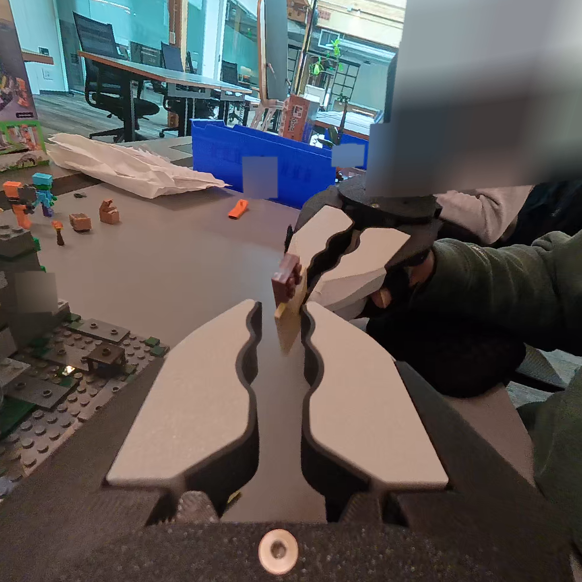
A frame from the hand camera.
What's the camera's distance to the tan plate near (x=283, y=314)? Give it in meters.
Maybe 0.150 m.
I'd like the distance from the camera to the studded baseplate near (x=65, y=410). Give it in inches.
Looks like 7.0 in.
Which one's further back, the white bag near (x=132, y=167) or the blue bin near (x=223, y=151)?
That's the blue bin.
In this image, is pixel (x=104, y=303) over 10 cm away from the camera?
yes
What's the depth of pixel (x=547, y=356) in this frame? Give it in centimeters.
Around 176.5 cm.
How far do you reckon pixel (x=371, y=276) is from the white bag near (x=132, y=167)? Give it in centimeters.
About 48.0 cm, straight-line.
